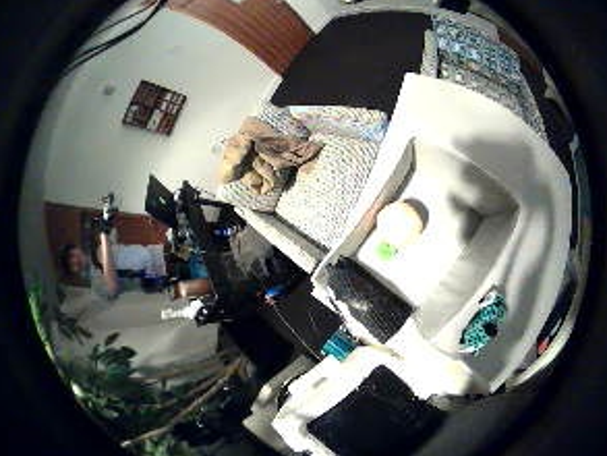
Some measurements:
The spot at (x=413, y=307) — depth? 303 millimeters.
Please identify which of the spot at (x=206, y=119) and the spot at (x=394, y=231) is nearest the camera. The spot at (x=394, y=231).
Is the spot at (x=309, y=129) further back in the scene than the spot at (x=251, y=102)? No.
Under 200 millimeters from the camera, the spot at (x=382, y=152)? No.
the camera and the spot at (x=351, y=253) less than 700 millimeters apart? Yes.
